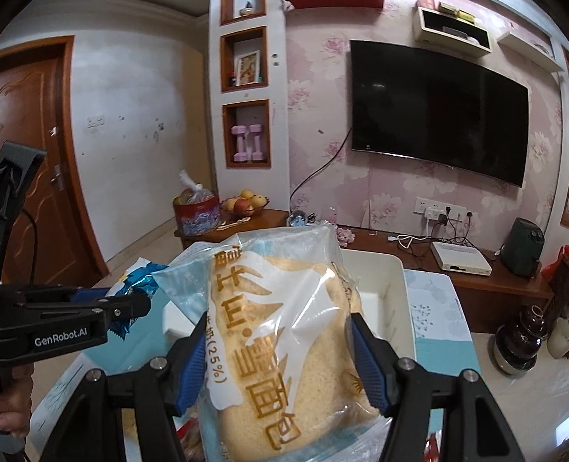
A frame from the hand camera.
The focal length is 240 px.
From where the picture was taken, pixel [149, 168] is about 77.1 inches away.
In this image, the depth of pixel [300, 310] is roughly 4.5 inches.
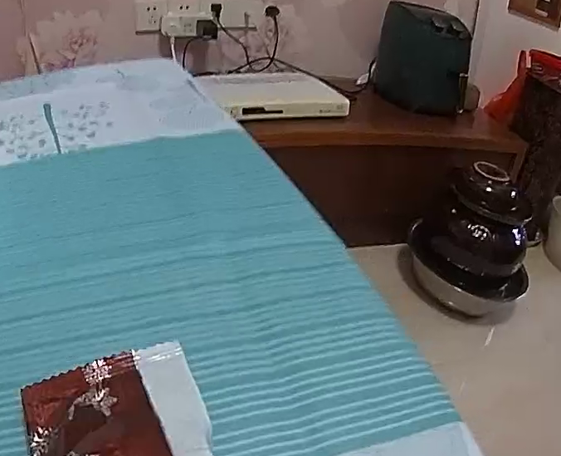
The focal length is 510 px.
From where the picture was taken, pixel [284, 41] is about 54.8 inches away.
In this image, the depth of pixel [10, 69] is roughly 44.8 inches.
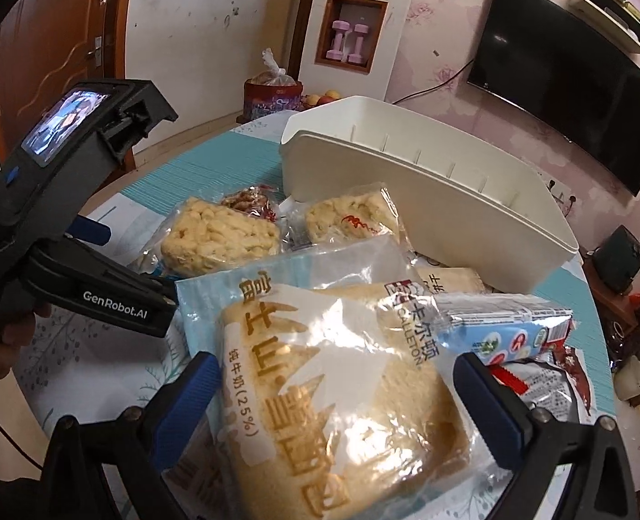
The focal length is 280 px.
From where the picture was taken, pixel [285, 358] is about 3.8 inches away.
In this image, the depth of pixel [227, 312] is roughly 4.4 inches.
